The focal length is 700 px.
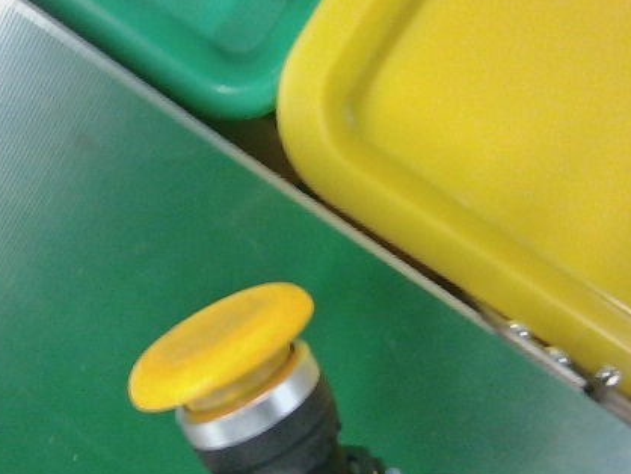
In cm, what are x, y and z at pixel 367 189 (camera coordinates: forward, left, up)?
(22.9, -1.7, 1.5)

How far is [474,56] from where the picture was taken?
250mm

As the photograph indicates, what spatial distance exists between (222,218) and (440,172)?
0.267ft

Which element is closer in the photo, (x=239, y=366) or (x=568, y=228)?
(x=239, y=366)

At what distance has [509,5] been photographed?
0.250 m

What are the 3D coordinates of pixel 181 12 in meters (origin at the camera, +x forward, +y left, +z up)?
(0.263, 0.050, 0.084)

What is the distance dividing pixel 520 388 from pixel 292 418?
0.392ft

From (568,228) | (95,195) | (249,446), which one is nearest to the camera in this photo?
(249,446)

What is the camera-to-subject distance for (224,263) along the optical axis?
0.224 m

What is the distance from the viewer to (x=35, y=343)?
8.90 inches

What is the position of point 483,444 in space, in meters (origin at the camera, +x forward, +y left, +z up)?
(0.232, -0.055, -0.068)

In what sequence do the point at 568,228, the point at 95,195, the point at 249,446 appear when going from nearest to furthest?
the point at 249,446 < the point at 95,195 < the point at 568,228

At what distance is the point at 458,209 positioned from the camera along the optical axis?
9.75 inches

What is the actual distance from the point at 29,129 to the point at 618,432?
21.4 cm

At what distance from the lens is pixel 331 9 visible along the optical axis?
0.733 feet

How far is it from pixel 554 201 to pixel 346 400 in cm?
10.3

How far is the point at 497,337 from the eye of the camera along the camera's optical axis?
22.8 cm

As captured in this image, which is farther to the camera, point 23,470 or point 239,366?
point 23,470

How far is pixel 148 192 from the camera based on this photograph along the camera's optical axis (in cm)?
22.1

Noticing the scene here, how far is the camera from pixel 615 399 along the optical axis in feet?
0.770

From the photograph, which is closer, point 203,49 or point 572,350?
point 572,350

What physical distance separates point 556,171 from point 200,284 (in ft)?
0.430

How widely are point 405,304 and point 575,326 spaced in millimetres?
57
